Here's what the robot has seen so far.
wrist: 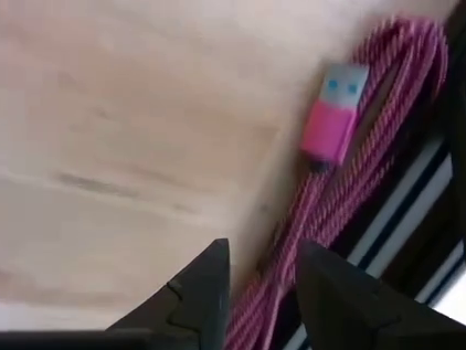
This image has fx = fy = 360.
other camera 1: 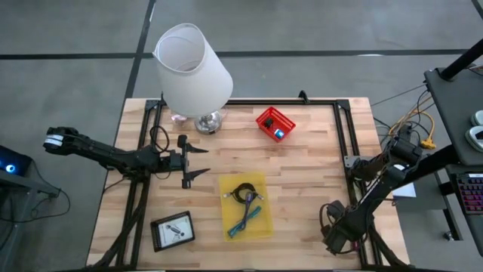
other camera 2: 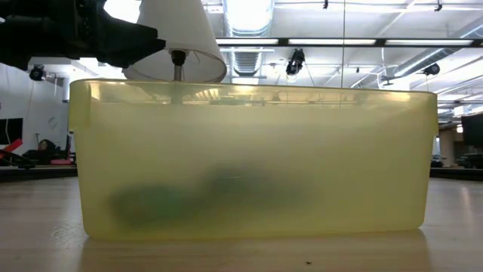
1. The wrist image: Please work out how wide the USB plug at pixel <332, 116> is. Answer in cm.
Around 1.5 cm.
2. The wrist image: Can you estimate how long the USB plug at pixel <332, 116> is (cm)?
Around 3.2 cm.
